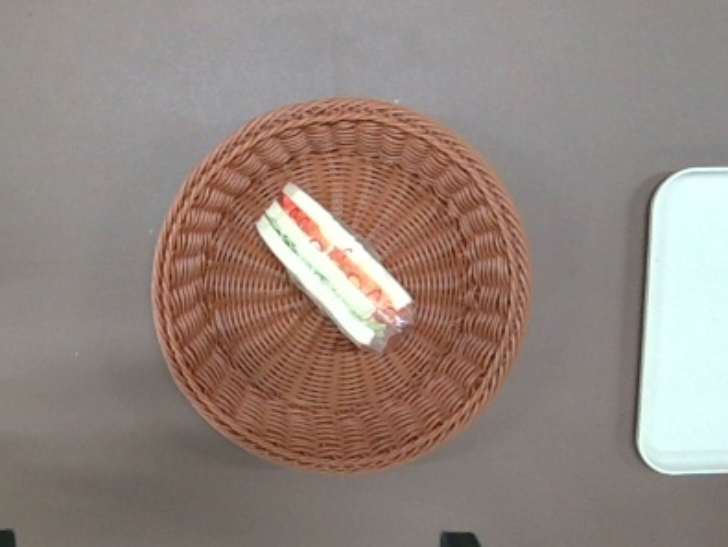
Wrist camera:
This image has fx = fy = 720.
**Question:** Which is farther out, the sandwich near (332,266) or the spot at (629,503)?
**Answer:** spot at (629,503)

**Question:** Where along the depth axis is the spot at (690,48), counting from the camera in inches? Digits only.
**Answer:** 24.4

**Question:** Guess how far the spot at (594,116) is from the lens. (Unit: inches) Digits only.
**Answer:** 24.4

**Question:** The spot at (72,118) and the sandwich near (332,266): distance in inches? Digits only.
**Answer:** 10.1

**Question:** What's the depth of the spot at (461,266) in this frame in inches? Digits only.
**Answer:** 23.8

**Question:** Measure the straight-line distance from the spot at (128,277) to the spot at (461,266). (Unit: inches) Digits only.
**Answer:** 11.1

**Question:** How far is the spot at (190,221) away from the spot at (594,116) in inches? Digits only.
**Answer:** 13.5

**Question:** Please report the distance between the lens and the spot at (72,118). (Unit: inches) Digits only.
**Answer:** 22.6

